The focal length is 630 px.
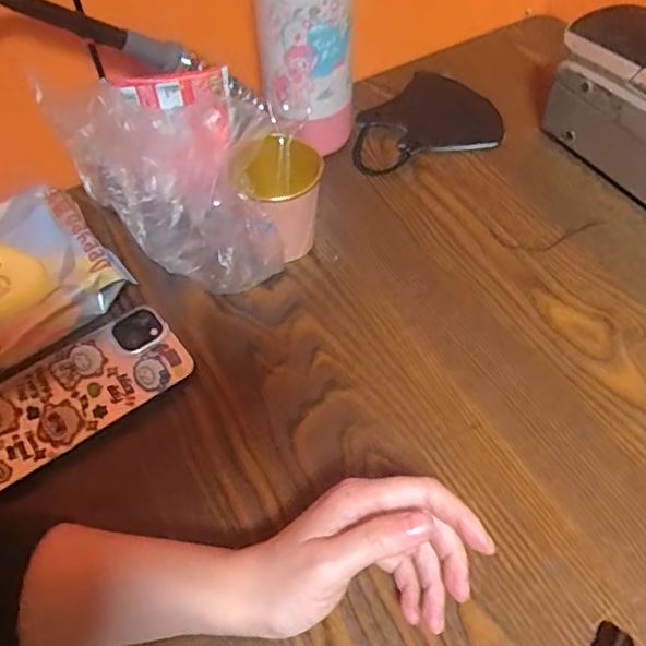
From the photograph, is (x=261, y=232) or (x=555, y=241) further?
(x=555, y=241)

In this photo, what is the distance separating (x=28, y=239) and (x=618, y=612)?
45.1 cm

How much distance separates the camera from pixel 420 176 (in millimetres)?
542

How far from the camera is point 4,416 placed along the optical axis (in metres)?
0.409

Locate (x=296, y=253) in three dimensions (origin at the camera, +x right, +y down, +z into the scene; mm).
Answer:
(-21, -55, 495)

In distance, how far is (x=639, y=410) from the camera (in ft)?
1.330

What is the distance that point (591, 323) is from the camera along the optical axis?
442mm

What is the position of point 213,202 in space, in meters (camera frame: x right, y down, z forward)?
(-0.085, -0.094, 0.488)

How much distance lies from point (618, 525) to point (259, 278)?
0.940 ft

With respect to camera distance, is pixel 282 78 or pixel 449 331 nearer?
pixel 449 331

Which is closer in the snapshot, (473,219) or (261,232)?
(261,232)

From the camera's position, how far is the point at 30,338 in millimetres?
427

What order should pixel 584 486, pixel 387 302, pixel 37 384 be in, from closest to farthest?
pixel 584 486 < pixel 37 384 < pixel 387 302

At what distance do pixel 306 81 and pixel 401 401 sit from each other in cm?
26.6

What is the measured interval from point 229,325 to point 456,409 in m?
0.171

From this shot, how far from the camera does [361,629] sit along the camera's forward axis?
33.5 cm

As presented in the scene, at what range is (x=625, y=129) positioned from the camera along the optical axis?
1.597ft

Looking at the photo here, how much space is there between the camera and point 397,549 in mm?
280

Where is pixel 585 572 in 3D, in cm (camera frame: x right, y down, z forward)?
(14.5, 13.8, 34.9)

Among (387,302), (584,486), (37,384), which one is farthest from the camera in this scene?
(387,302)

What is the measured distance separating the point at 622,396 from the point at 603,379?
1.6cm

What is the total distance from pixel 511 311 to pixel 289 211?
6.93 inches

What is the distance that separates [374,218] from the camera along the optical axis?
0.519 meters
